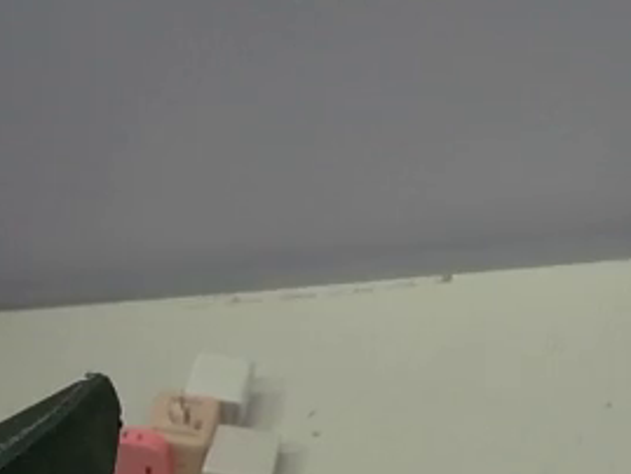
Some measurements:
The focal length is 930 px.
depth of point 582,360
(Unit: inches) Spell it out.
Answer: Thirty inches
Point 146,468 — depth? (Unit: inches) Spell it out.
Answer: Twenty-nine inches
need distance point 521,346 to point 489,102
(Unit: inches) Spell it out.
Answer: Nine inches
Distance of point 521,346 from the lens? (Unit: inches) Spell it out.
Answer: Thirty-two inches
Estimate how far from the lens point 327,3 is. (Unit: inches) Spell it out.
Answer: Thirty-two inches
